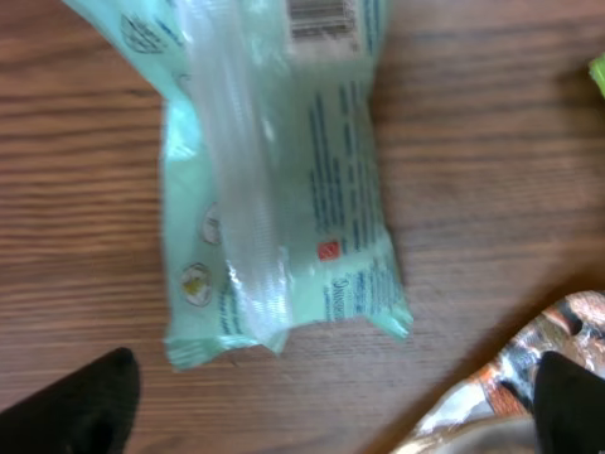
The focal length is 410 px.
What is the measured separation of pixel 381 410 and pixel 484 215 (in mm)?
92

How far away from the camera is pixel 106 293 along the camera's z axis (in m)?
0.163

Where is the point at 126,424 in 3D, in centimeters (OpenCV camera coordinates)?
(-3.3, 3.7, 7.9)

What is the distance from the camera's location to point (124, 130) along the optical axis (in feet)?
0.451

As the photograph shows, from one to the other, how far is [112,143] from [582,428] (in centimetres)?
14.6

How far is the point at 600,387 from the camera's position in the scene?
0.068 metres

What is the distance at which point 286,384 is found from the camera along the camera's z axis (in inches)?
6.60

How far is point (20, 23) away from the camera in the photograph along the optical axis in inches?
5.10

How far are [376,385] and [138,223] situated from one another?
10.9 centimetres

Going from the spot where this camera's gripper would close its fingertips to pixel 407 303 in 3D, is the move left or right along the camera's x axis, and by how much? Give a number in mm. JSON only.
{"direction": "right", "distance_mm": 32}

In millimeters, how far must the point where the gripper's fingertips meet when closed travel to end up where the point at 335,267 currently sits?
25

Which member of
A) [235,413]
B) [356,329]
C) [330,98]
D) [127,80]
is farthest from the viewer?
[235,413]

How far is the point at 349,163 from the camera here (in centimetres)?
9.3

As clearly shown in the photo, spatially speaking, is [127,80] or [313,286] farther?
[127,80]

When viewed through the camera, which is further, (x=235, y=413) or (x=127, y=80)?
(x=235, y=413)

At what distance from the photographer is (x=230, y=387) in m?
0.173

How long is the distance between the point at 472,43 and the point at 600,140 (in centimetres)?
4.9

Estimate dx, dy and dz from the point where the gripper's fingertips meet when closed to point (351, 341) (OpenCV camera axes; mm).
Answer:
(12, 10, 61)

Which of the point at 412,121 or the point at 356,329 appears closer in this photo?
the point at 412,121

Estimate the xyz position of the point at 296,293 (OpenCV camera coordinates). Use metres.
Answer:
(-0.001, 0.017, 0.104)

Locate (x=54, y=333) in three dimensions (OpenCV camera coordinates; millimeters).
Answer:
(-101, 44, 174)

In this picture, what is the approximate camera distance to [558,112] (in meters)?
0.115

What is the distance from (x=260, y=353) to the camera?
0.164m

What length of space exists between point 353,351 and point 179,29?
12.2 cm

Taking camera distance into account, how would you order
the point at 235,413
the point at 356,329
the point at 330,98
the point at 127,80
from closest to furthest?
1. the point at 330,98
2. the point at 127,80
3. the point at 356,329
4. the point at 235,413

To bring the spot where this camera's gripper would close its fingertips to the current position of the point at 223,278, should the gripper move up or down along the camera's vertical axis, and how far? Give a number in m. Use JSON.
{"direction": "up", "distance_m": 0.020}

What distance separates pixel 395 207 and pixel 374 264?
0.035 meters
